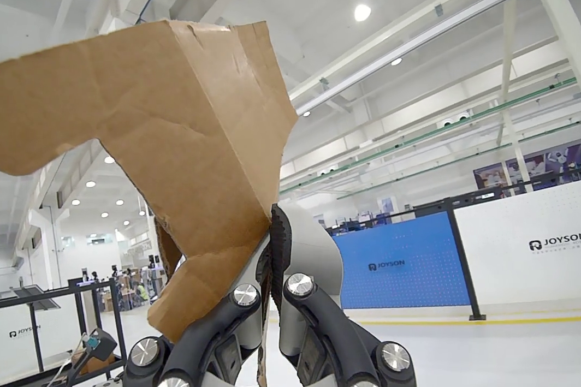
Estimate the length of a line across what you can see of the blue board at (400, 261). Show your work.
Real size ≈ 88.3 cm
Endpoints: (396, 223), (406, 307)
Size in the image = √((406 − 396)² + (307 − 223)²) = 85 px
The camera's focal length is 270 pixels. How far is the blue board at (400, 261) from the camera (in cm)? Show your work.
Distance = focal length × real size / size in the image = 270 × 88.3 / 85 = 280.5 cm
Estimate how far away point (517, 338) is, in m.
1.782
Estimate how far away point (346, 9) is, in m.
3.160
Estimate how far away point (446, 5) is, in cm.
301.7
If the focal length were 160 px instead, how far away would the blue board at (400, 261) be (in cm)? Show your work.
Distance = focal length × real size / size in the image = 160 × 88.3 / 85 = 166.2 cm
